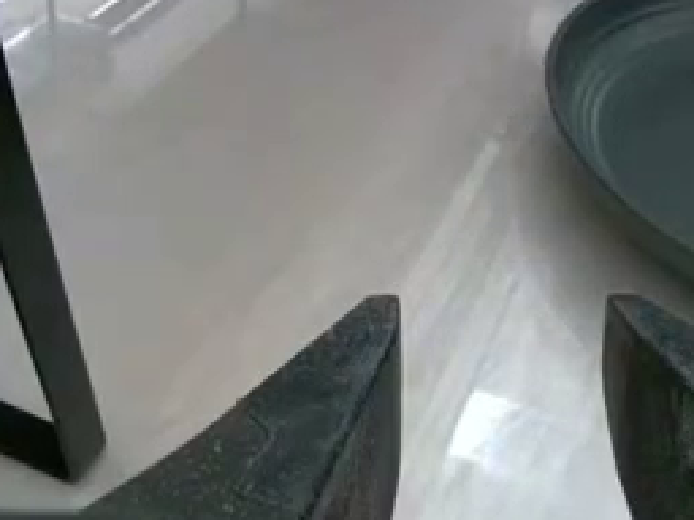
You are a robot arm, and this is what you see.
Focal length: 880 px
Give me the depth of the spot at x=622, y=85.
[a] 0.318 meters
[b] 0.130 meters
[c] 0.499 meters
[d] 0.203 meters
[a] 0.318 meters
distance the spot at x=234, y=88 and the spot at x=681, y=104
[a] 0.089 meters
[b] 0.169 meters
[b] 0.169 meters
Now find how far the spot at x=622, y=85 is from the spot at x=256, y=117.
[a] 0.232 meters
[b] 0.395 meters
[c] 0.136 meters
[c] 0.136 meters
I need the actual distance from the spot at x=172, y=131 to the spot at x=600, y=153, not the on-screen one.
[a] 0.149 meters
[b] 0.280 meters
[a] 0.149 meters
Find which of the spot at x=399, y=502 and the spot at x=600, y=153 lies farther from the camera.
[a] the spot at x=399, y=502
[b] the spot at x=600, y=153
[b] the spot at x=600, y=153
